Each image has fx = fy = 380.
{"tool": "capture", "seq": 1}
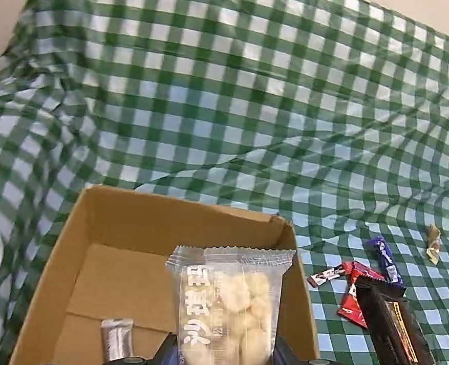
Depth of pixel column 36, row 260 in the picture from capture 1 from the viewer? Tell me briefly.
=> About 0.519 m from the camera.
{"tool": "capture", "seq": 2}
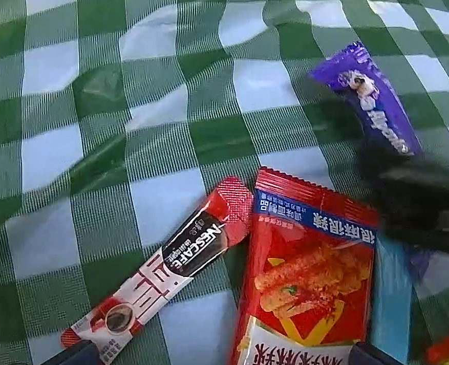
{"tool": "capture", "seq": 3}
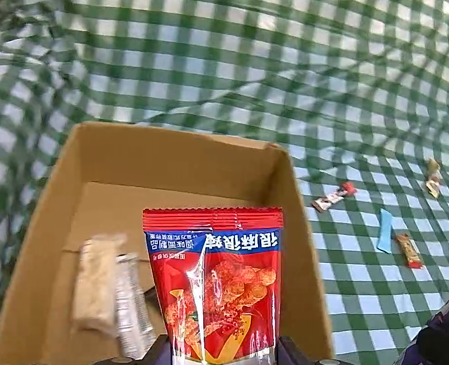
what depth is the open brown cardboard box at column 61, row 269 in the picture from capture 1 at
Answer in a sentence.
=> That's 0.402 m.
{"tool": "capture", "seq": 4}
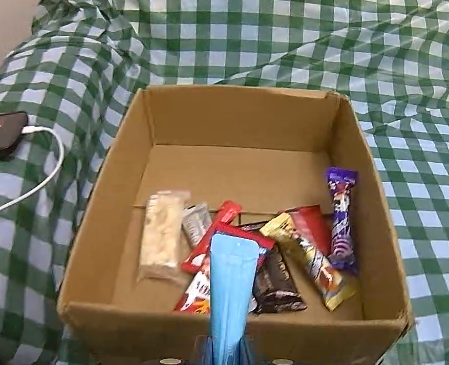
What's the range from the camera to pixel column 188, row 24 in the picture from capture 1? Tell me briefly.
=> Depth: 0.702 m.
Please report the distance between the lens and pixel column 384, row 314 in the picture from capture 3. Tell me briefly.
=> 0.477 m.
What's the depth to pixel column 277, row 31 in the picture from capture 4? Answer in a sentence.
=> The depth is 0.733 m.
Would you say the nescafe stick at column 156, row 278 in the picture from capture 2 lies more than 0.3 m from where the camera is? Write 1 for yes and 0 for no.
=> 0
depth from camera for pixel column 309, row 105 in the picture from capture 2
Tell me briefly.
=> Estimated at 0.197 m.
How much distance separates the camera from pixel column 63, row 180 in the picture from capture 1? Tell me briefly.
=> Estimated at 0.655 m.
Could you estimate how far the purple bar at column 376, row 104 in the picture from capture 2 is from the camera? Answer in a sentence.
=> The camera is 0.170 m from the purple bar at column 376, row 104 in the picture from capture 2.
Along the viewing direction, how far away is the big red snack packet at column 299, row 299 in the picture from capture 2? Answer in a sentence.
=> It's roughly 0.150 m from the lens.
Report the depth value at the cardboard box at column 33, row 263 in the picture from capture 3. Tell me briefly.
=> Roughly 0.333 m.
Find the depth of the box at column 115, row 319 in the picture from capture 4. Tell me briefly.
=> Around 0.269 m.
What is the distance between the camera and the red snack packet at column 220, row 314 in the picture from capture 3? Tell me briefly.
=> Somewhere near 0.144 m.
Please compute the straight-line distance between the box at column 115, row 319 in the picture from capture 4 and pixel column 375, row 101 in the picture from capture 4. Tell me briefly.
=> Around 0.637 m.
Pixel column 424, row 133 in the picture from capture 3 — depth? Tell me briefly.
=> Maybe 0.823 m.
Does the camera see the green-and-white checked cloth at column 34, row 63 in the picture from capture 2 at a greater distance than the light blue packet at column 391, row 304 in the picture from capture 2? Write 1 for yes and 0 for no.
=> 1
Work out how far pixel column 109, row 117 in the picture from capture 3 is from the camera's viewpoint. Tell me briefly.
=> 0.718 m.
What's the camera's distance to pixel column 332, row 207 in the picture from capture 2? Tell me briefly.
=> Approximately 0.172 m.
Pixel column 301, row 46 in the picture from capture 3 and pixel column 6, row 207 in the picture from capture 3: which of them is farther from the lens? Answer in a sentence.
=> Pixel column 301, row 46 in the picture from capture 3 sits farther back.
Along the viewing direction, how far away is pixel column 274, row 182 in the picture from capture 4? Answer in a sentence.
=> It's roughly 0.520 m from the lens.
